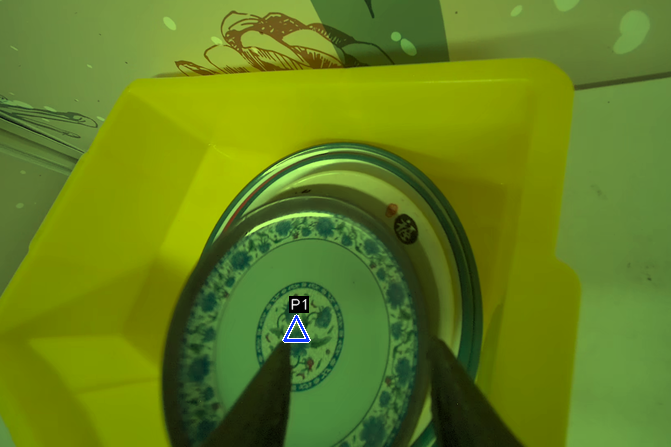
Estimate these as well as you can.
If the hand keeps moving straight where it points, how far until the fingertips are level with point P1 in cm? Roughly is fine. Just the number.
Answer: 6
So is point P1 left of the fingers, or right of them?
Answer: left
